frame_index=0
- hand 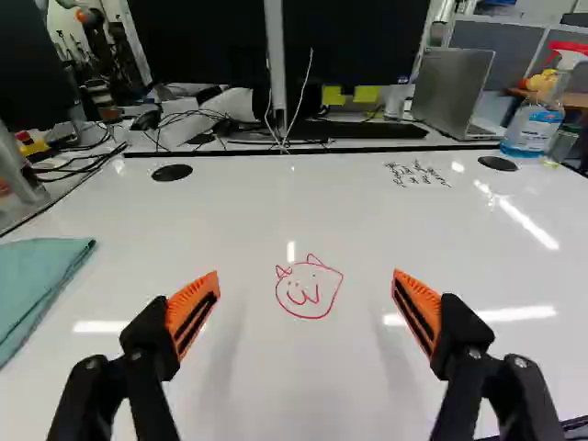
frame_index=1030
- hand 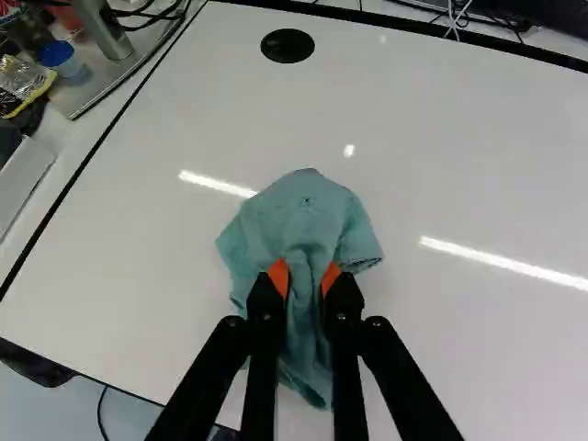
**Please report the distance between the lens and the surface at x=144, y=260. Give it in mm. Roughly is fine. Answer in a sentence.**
The range from the camera to the surface at x=144, y=260 is 234 mm.

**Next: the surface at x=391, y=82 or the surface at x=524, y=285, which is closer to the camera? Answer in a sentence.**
Depth-wise, of the surface at x=391, y=82 and the surface at x=524, y=285, the nearer is the surface at x=524, y=285.

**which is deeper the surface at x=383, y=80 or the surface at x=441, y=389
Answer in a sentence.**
Between the surface at x=441, y=389 and the surface at x=383, y=80, the one that lies farther from the camera is the surface at x=383, y=80.

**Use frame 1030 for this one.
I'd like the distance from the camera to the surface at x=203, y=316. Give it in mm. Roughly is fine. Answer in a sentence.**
The surface at x=203, y=316 appears at a camera distance of 215 mm.

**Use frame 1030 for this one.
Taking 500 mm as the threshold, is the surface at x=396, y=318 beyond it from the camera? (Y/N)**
N

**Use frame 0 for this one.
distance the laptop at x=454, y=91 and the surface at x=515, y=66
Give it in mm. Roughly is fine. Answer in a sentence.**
The 3D distance between the laptop at x=454, y=91 and the surface at x=515, y=66 comes to 2622 mm.

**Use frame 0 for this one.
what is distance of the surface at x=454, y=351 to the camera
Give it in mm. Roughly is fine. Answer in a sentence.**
The distance between the lens and the surface at x=454, y=351 is 109 mm.

